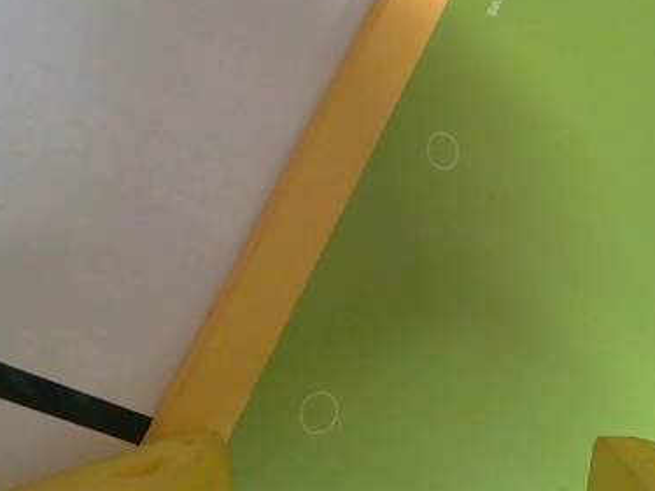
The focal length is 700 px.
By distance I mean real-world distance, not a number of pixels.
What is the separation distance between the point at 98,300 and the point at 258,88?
0.038 metres

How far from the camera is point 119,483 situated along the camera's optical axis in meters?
0.080

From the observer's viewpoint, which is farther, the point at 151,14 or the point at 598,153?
the point at 598,153

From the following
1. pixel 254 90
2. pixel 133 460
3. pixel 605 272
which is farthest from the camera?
pixel 605 272

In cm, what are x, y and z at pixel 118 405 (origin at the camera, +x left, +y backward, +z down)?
(2.8, -9.7, 2.1)

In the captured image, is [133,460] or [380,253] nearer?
[133,460]

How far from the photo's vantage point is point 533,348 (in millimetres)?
122

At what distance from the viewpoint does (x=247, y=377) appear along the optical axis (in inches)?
4.04

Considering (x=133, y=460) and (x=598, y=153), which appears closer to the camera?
(x=133, y=460)

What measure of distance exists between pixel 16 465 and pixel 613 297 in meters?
0.103

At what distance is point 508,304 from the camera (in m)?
0.120

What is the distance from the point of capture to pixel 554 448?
124 millimetres

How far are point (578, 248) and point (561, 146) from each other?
0.020m

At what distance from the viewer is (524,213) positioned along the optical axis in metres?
0.123

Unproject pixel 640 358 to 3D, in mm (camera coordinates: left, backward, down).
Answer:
(-62, -132, 22)

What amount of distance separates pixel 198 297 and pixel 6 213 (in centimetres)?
2.7

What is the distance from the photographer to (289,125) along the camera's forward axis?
4.27 inches

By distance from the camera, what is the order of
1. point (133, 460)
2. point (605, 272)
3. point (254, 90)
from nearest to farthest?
point (133, 460) < point (254, 90) < point (605, 272)

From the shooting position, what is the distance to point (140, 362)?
99mm

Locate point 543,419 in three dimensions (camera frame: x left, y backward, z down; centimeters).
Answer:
(-3.9, -12.3, 3.1)

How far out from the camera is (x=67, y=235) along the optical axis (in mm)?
95
